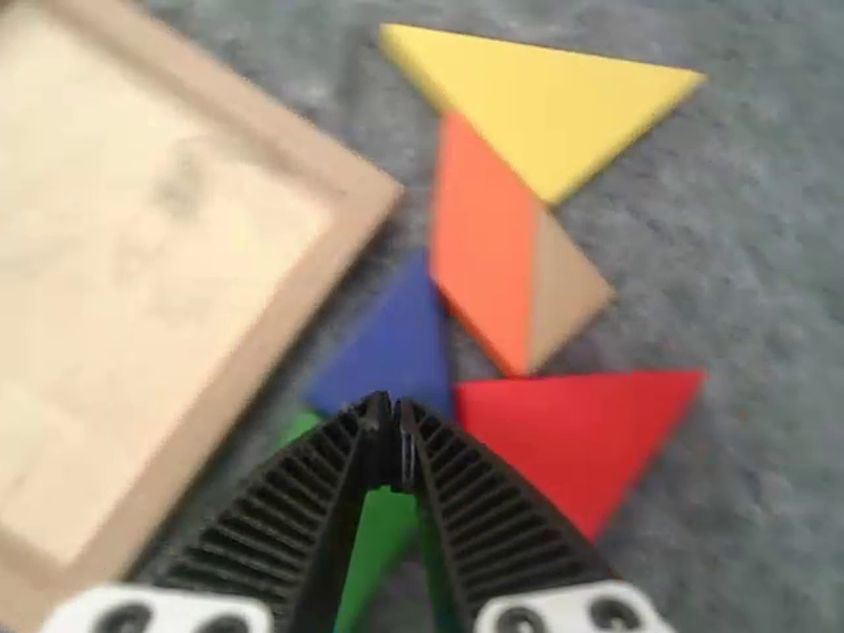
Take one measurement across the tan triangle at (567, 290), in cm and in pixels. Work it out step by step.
Real size ≈ 2.3 cm
Endpoints: (534, 289), (613, 293)
Size in pixels = √((613 - 534)² + (293 - 289)²) = 79 px
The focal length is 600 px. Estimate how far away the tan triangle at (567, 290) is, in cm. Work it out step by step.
Depth = focal length · real size / size in pixels = 600 · 2.3 / 79 = 17.5 cm
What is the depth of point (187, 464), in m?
0.133
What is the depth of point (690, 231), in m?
0.179
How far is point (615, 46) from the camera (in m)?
0.191
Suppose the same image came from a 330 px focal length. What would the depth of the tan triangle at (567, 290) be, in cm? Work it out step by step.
Depth = focal length · real size / size in pixels = 330 · 2.3 / 79 = 9.6 cm
